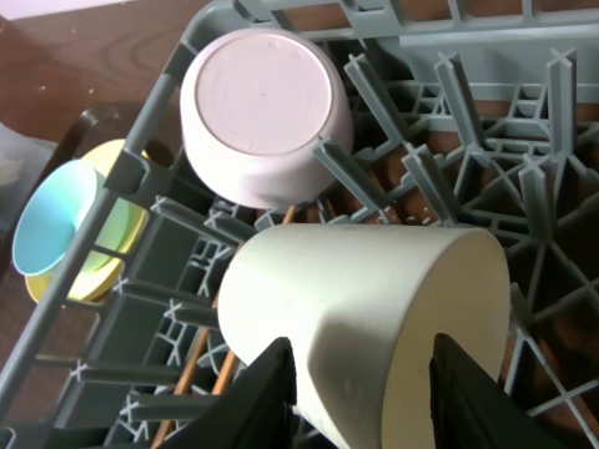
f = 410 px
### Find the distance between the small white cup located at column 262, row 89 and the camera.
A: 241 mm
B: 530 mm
A

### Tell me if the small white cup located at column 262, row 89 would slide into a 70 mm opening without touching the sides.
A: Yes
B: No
B

